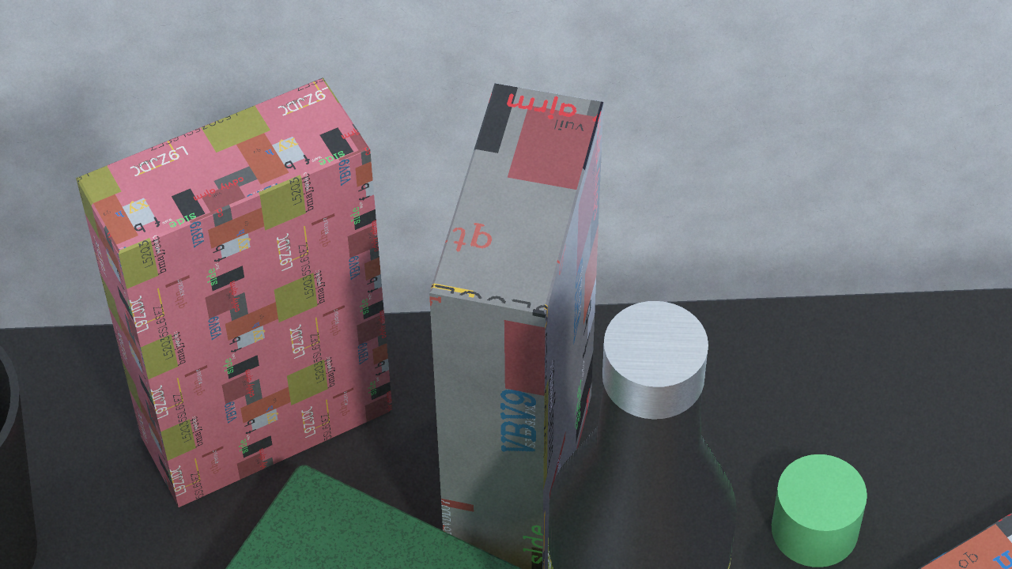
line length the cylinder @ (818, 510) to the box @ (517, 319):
18.7cm
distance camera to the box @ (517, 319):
74.2cm
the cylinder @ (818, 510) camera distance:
87.2cm
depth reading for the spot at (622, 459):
69.8cm
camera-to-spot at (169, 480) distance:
89.6cm
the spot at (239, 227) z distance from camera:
79.3cm
